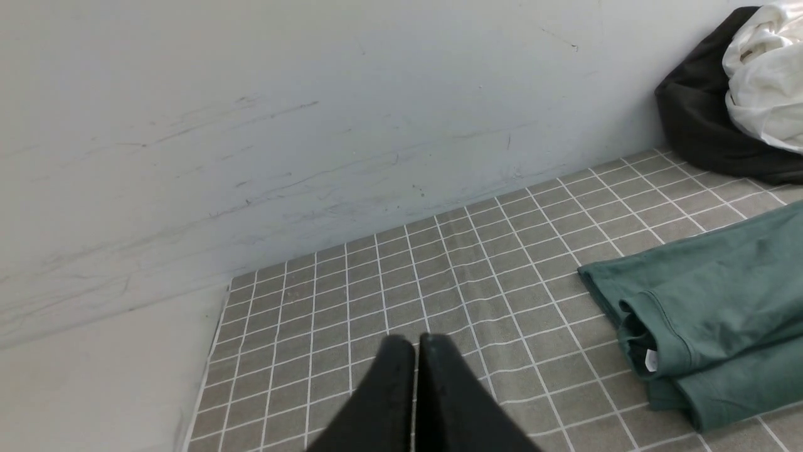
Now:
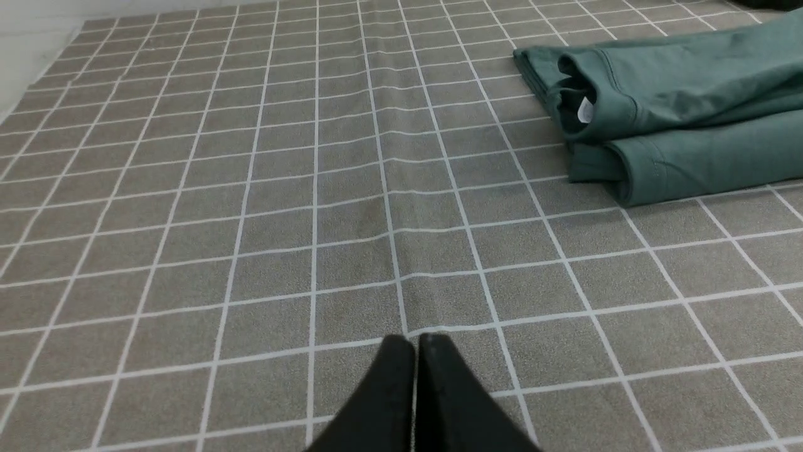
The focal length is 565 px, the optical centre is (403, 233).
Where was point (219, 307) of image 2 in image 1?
out of view
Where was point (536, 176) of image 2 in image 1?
[623, 405]
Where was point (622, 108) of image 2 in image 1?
[678, 354]
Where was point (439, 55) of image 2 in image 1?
[517, 278]
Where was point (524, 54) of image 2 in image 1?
[587, 273]
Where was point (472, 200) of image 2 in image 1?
[578, 437]
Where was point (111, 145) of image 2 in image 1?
[289, 411]
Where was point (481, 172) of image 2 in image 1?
[578, 406]
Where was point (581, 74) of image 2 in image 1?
[639, 320]
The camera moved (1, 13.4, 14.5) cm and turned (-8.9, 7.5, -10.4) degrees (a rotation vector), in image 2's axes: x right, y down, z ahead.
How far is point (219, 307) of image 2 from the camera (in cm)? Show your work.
Same point in image 1: out of view, so can't triangulate
Depth by eye ~ 31.1 cm
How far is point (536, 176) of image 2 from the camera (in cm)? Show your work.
Same point in image 1: (623, 405)
Lens distortion: small
Corrected for the turn = (623, 405) rotated by (8.9, -7.5, 10.4) degrees = (511, 336)
Disparity in y = 336 - 176 = 160 px
Pixels from centre = 336 - 233 = 103 px
Depth = (focal length * move down - pixels from centre * move ahead) / disparity = (565 * 13.4 - 103 * 14.5) / 160 = (7571 - 1493.5) / 160 = 6077.5 / 160 = 38.0 cm
